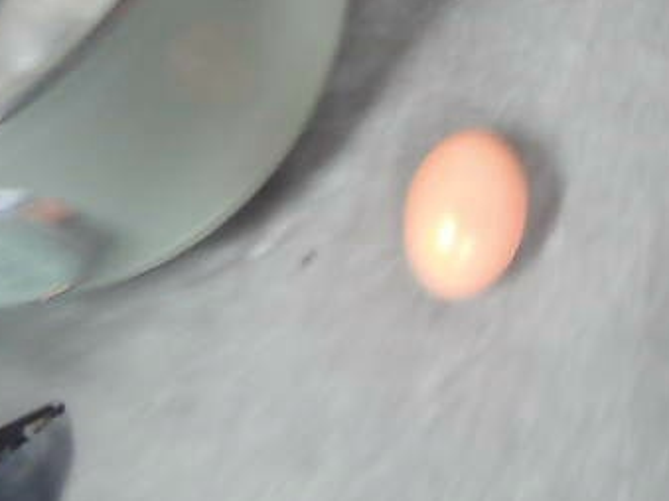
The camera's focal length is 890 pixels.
By my estimate, the point at [310, 350] is 34 cm from the camera.
The point at [117, 208] and the point at [267, 28] sit about 8 cm from each other.
Straight-line distance, the point at [338, 290] to the point at [348, 452]: 6 cm.
The point at [267, 28] appears at a camera distance of 29 cm.
